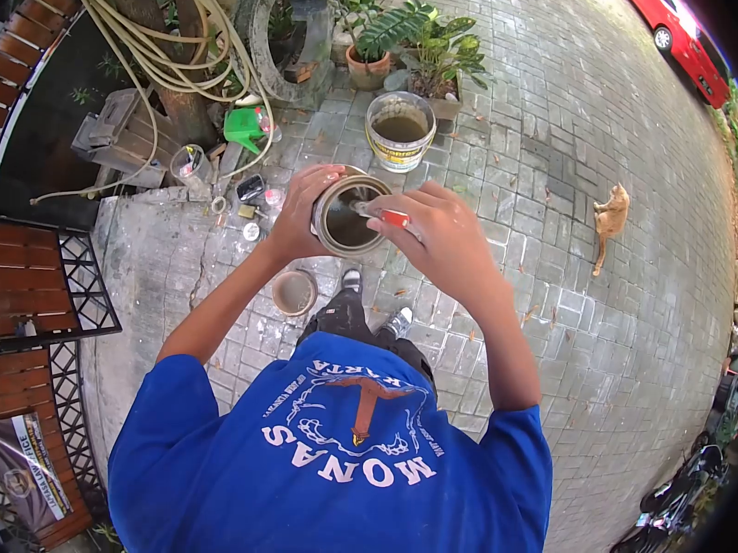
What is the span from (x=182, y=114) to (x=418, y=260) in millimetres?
1674

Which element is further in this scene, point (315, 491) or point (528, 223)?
point (528, 223)

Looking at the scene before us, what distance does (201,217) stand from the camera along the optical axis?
1615 millimetres

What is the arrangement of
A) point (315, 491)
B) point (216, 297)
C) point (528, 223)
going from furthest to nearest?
point (528, 223)
point (216, 297)
point (315, 491)

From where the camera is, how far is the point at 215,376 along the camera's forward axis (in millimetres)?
1607

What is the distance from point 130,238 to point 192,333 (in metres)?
2.07

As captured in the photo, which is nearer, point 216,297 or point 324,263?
point 216,297

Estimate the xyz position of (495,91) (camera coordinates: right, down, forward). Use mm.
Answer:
(888, -1244, 1482)

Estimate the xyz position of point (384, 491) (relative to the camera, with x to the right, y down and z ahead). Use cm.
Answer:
(1.7, 17.1, 17.8)

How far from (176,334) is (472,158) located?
1671 mm

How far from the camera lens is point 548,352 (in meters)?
1.49

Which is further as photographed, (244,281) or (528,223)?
(528,223)

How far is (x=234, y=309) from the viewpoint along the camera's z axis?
14.26 inches

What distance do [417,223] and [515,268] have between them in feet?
4.86

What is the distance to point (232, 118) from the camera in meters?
1.39

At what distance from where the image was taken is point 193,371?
1.009 feet

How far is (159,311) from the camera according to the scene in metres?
1.60

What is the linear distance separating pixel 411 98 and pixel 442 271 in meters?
1.27

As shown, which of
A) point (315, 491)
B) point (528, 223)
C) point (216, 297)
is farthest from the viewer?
point (528, 223)

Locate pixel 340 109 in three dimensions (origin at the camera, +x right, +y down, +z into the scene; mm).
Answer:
(-163, -1081, 1598)

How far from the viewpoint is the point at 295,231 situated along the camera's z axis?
1.098 ft

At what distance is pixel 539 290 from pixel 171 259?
94.42 inches

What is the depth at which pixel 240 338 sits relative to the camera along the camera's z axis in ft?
5.25
